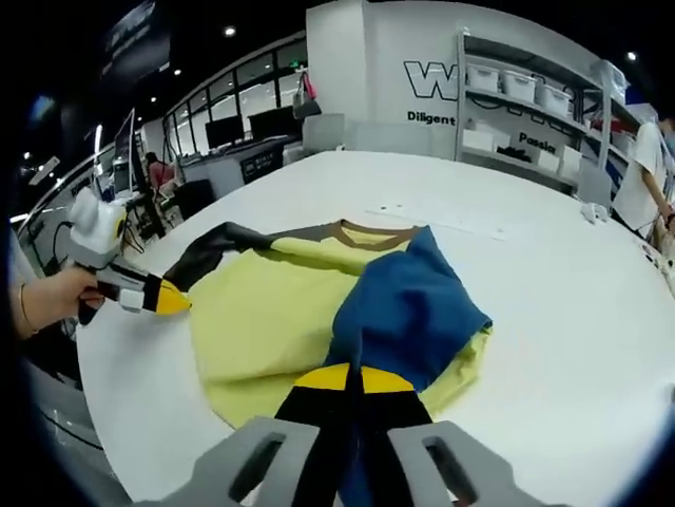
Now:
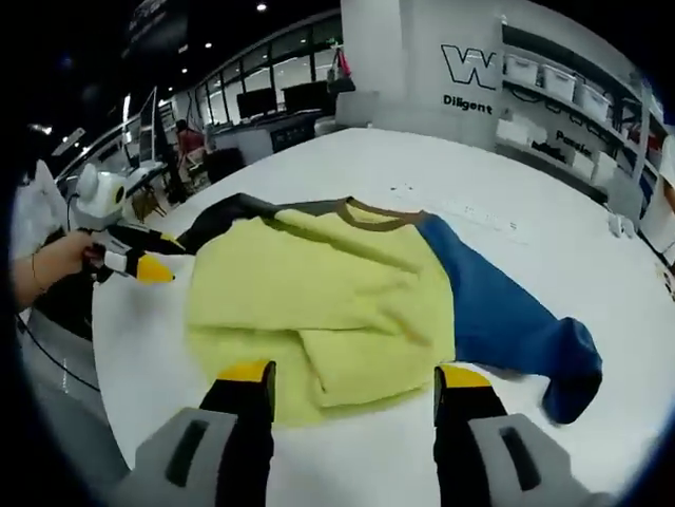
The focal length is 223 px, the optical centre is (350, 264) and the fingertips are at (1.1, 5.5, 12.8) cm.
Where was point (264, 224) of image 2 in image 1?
[259, 256]
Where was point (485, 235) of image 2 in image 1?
[475, 241]
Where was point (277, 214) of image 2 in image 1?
[274, 244]
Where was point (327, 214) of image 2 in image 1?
[326, 239]
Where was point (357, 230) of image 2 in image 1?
[360, 252]
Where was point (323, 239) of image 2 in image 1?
[329, 265]
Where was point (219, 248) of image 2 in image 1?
[214, 285]
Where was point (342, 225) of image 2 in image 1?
[344, 249]
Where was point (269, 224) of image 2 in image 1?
[264, 255]
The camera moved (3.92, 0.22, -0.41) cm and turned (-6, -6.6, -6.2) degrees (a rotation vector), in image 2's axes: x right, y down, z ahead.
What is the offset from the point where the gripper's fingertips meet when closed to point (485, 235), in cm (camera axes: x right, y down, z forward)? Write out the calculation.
In image 1: (475, 241)
Lens distortion: large, but it mostly cancels out here
Corrected for the turn = (475, 241) rotated by (6, 6.6, 6.2) degrees = (517, 231)
Parallax in x = 517 - 485 = 32 px
Pixels from centre = 517 - 350 = 167 px
Depth = (focal length · move right - pixels from centre · move ahead) / parallax = (223 · 3.92 - 167 · (-0.41)) / 32 = (874.16 - (-68.47)) / 32 = 942.63 / 32 = 29.5 cm
Right of the camera ≈ 20.7 cm
Down from the camera ≈ -4.6 cm
From the fingertips = (right, down, depth) - fingertips = (20.7, -4.6, 29.5) - (1.1, 5.5, 12.8) = (19.6, -10.1, 16.7) cm
If I closed now, would that point be between the fingertips? no
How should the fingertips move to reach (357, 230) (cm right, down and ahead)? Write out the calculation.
In image 1: (360, 252)
Lens distortion: small
Corrected for the turn = (360, 252) rotated by (6, 6.6, 6.2) degrees = (389, 231)
Parallax in x = 389 - 357 = 32 px
Pixels from centre = 389 - 350 = 39 px
Depth = (focal length · move right - pixels from centre · move ahead) / parallax = (223 · 3.92 - 39 · (-0.41)) / 32 = (874.16 - (-15.99)) / 32 = 890.15 / 32 = 27.8 cm
Right of the camera = (x - centre x) · depth / focal length = (357 - 350) · 27.8 / 223 = 0.9 cm
Down from the camera = (y - centre y) · depth / focal length = (230 - 264) · 27.8 / 223 = -4.2 cm
From the fingertips = (right, down, depth) - fingertips = (0.9, -4.2, 27.8) - (1.1, 5.5, 12.8) = (-0.2, -9.7, 15.0) cm
If I closed now, would that point be between the fingertips? no
